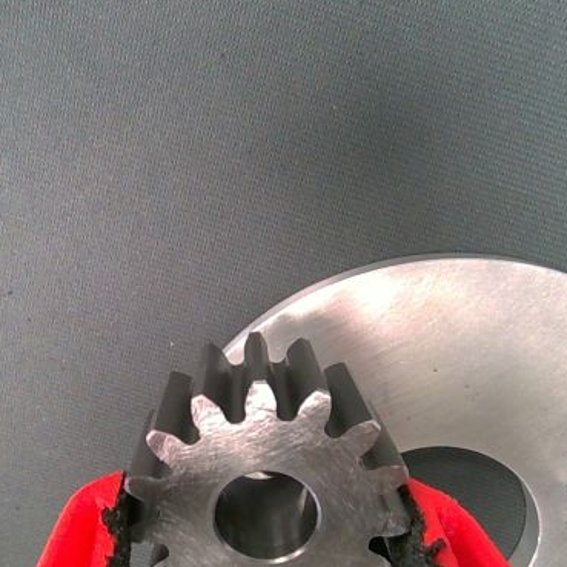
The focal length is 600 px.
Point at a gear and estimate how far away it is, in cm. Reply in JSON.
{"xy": [291, 435], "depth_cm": 8.2}
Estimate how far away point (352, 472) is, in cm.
8.4
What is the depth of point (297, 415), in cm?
8.1
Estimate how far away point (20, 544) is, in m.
0.158
